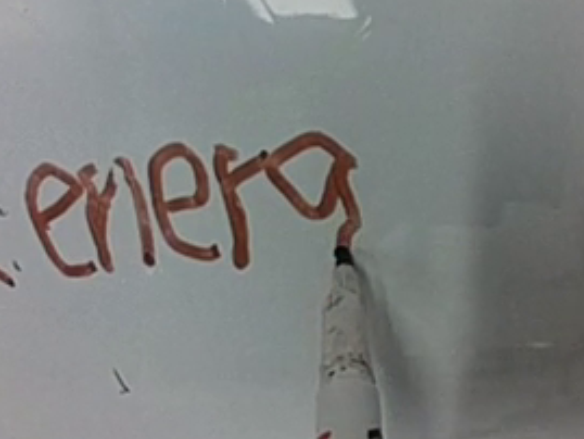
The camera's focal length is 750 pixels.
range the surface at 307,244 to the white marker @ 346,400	0.04 metres.
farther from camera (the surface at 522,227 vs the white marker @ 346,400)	The surface at 522,227.
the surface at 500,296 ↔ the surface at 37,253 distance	0.10 metres.
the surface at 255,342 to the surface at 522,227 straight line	0.06 metres.
